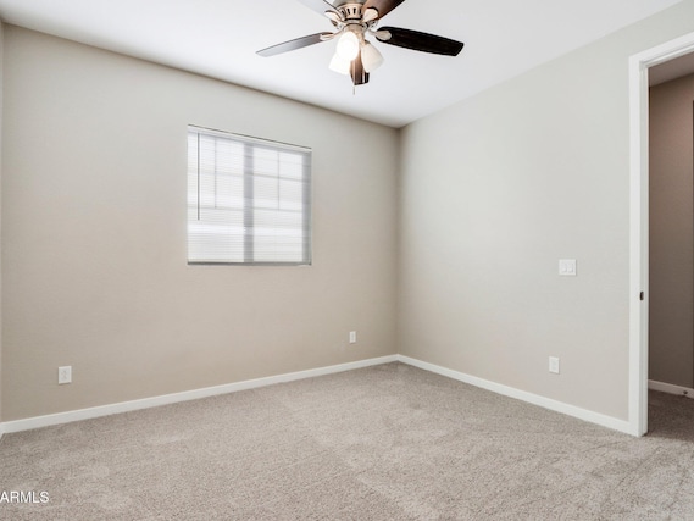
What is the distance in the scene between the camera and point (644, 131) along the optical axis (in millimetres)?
2568

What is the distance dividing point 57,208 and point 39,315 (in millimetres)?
737

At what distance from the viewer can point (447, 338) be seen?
13.0ft

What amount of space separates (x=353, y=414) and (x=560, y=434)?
138 centimetres

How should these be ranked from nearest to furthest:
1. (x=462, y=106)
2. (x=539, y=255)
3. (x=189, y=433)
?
(x=189, y=433)
(x=539, y=255)
(x=462, y=106)

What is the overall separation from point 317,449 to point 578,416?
6.22 feet

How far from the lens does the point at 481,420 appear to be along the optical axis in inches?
111

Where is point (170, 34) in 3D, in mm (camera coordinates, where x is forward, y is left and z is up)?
(2746, 1203, 1537)

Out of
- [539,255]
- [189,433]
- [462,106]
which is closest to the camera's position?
[189,433]

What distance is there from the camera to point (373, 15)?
2088mm

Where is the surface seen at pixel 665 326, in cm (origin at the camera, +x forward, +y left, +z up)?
(351, -282, -58)

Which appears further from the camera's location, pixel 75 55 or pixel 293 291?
pixel 293 291

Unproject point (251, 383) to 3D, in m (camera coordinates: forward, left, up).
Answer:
(3.58, 0.84, -1.10)

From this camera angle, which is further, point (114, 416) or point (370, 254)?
point (370, 254)

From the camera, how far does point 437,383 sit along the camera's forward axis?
145 inches

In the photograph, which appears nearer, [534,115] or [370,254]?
[534,115]

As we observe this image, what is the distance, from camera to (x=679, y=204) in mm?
3433

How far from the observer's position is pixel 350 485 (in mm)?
1993

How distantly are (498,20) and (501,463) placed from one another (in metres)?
2.67

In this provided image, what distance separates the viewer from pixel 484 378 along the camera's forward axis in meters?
3.58

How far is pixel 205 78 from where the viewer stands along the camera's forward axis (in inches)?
133

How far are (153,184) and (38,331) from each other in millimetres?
1274

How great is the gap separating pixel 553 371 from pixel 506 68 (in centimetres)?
241
